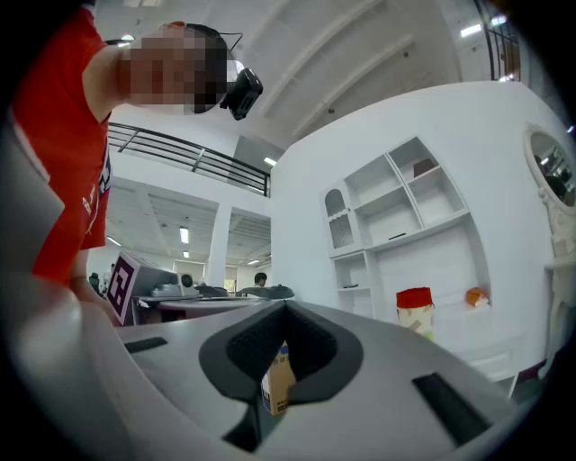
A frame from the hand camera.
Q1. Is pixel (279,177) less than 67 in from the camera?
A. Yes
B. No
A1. B.

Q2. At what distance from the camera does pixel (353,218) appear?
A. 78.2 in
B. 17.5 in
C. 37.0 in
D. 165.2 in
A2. C.

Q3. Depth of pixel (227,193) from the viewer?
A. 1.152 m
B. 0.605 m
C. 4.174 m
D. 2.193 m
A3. D.

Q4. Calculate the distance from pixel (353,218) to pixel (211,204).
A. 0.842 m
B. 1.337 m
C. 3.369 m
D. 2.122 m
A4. D.

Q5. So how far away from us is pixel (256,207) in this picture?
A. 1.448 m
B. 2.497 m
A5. B.

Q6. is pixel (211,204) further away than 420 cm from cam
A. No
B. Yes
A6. A.

